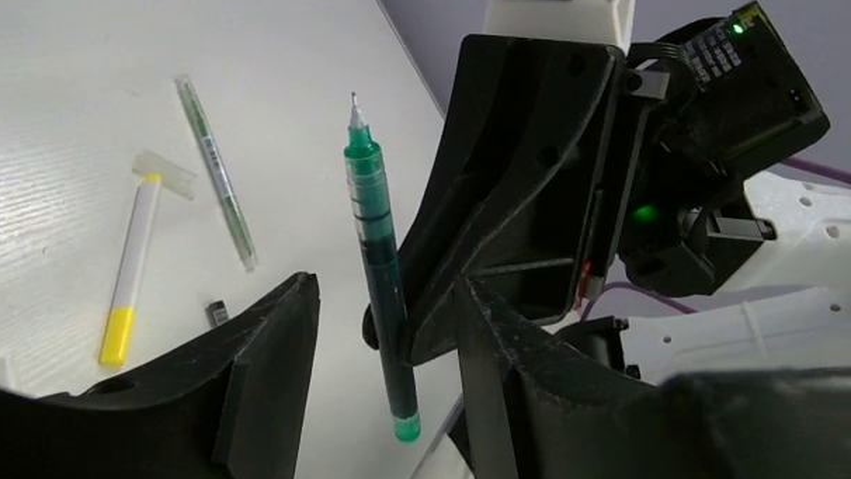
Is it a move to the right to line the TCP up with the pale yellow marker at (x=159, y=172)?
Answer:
no
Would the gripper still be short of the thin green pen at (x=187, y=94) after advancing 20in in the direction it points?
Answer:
no
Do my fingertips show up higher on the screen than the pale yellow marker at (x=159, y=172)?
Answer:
no
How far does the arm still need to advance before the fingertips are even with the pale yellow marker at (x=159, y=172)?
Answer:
173mm
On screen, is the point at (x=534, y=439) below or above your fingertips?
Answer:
below
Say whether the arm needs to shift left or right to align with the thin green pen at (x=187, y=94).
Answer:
left
